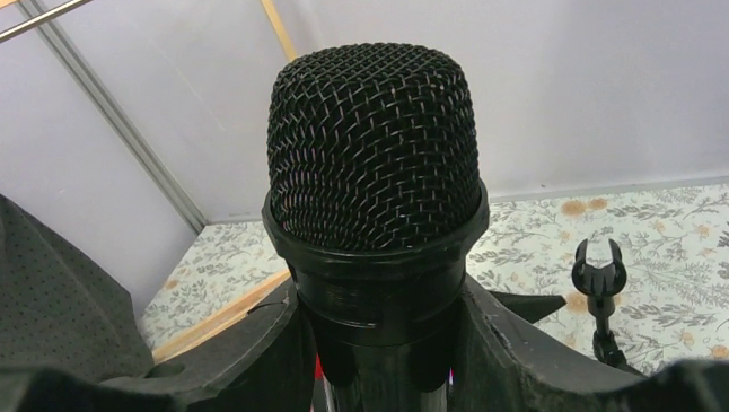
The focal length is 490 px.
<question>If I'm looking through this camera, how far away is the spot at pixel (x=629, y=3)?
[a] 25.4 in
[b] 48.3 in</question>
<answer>a</answer>
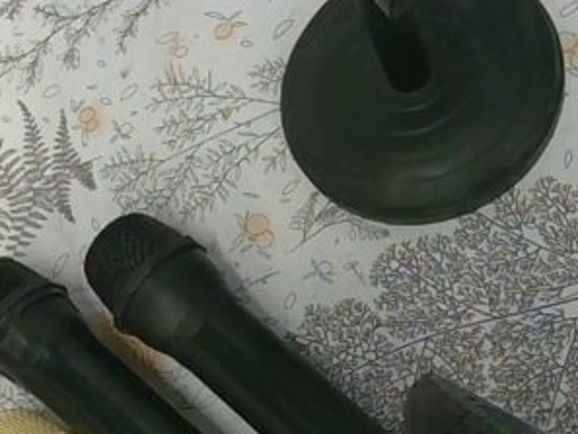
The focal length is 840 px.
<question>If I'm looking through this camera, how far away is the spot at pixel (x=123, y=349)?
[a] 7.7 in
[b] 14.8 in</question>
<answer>b</answer>
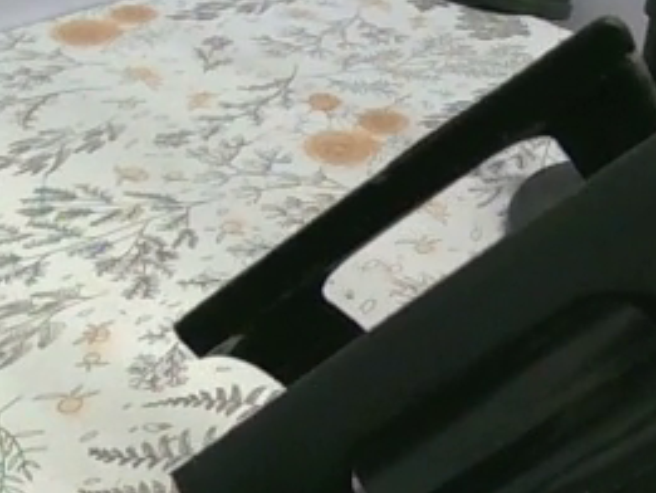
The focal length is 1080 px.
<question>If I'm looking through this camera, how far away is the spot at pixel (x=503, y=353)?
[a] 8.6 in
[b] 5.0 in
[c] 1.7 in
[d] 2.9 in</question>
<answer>d</answer>
